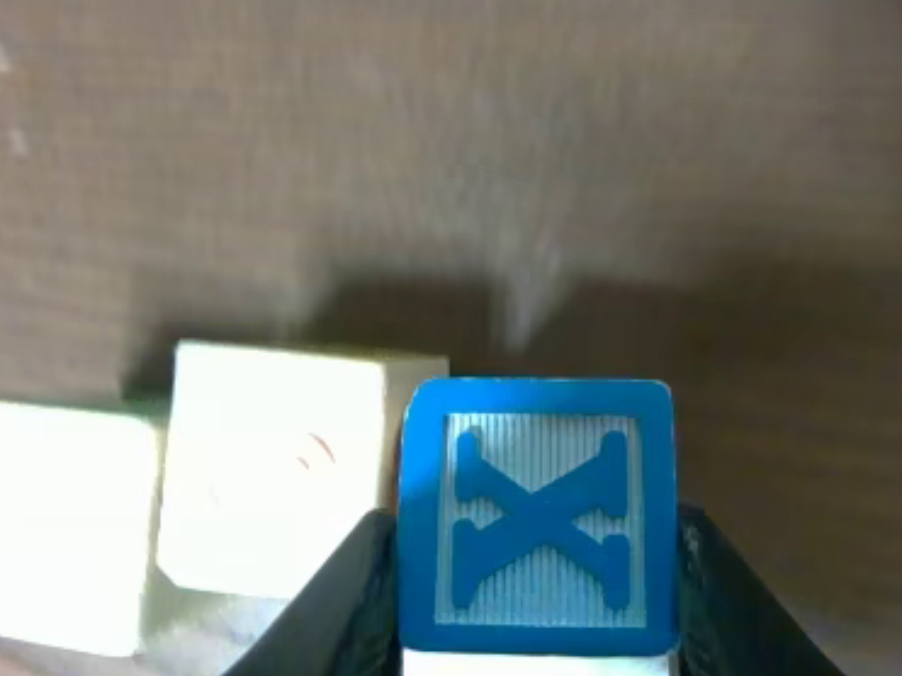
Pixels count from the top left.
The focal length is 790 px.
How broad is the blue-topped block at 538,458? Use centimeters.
approximately 3.0 cm

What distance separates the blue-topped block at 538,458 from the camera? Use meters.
approximately 0.087 m

